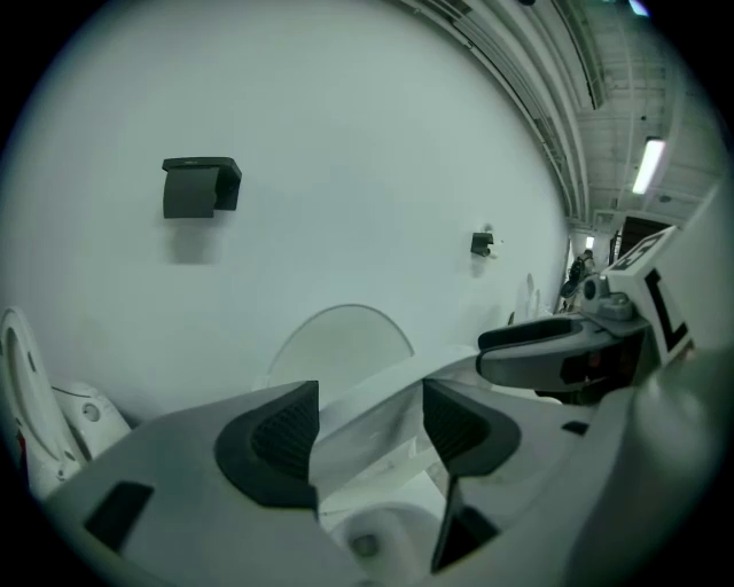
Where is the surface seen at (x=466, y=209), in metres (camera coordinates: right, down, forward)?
(0.458, -0.400, 0.708)

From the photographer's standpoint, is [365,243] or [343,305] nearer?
[343,305]

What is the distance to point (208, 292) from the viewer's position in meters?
0.368

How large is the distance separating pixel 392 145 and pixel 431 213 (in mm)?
294

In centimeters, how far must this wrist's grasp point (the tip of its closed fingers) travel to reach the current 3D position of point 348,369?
19.8

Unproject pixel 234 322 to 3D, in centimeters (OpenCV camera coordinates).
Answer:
(-38.4, 8.3, 41.6)

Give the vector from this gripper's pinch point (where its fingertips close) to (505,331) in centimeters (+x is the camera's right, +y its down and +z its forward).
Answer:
(13.8, -1.2, 4.6)

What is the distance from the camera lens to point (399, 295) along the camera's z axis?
0.646 meters

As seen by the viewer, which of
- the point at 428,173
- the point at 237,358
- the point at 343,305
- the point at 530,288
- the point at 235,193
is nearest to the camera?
the point at 343,305

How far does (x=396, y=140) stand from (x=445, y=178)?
0.870 ft

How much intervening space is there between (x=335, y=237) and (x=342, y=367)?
365 mm

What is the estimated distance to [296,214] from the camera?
42.9 cm

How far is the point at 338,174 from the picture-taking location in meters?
0.446

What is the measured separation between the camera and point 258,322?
1.470ft

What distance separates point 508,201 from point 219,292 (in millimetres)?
1539

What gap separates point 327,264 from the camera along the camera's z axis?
1.641ft

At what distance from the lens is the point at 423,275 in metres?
0.678

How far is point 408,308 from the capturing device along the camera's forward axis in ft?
2.242

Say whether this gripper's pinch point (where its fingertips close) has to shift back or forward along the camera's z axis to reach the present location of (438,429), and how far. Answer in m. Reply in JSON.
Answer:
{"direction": "back", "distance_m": 0.042}

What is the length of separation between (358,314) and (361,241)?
309 mm

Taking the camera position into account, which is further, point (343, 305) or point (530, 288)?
point (530, 288)

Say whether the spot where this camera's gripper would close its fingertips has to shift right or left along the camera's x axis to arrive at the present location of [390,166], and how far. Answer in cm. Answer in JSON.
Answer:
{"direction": "right", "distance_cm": 6.4}

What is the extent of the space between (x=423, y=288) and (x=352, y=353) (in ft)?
1.622

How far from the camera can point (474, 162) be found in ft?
2.193

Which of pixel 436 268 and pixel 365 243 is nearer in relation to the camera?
pixel 365 243

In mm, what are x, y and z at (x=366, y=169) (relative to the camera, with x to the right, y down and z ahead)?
(-9, -393, 475)

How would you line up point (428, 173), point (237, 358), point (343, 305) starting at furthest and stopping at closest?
point (428, 173)
point (237, 358)
point (343, 305)
